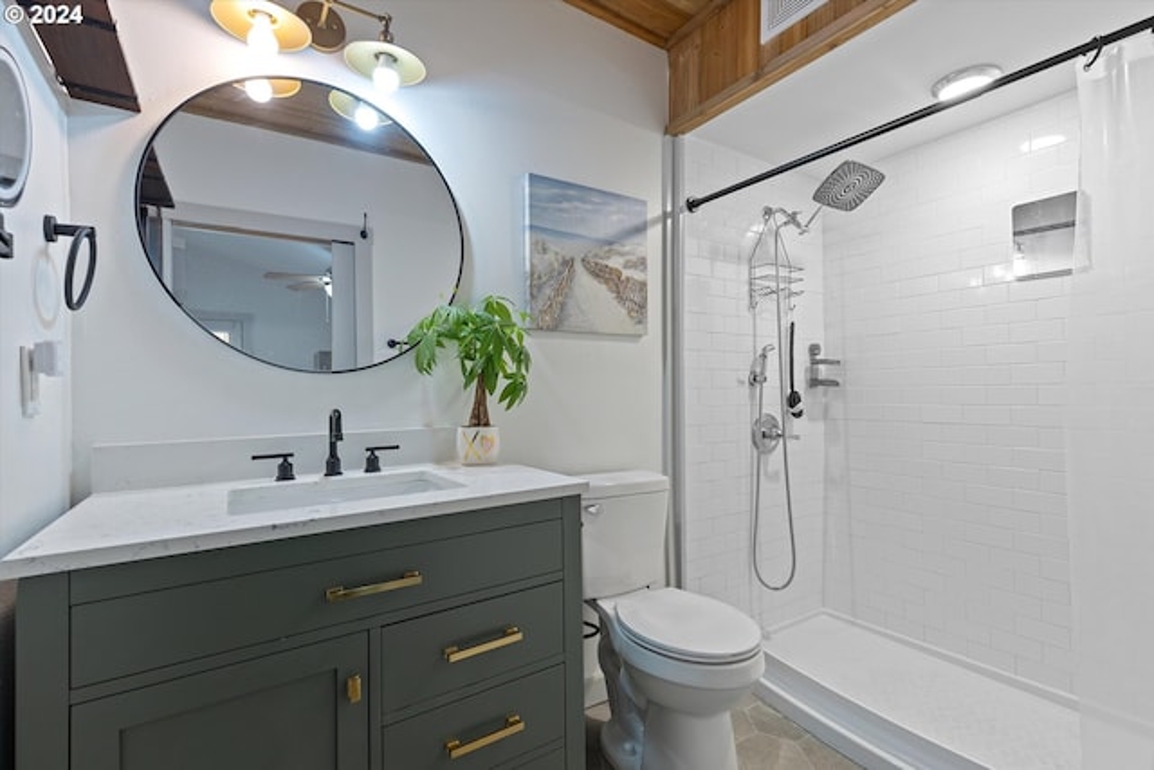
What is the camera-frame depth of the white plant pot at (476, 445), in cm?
163.4
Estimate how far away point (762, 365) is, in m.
2.47
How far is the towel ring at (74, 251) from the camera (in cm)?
109.3
